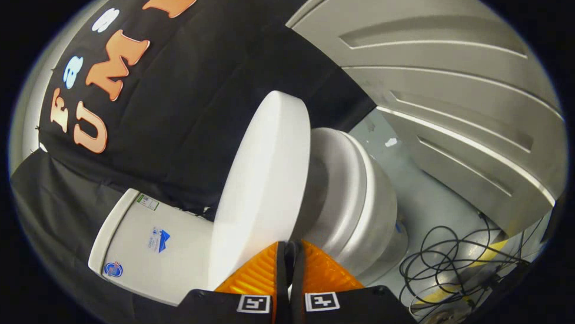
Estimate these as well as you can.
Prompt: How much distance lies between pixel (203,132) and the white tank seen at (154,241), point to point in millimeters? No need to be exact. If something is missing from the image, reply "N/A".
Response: 872 mm

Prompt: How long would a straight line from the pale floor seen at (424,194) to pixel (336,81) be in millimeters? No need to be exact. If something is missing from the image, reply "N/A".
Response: 895 mm

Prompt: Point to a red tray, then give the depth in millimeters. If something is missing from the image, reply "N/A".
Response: N/A

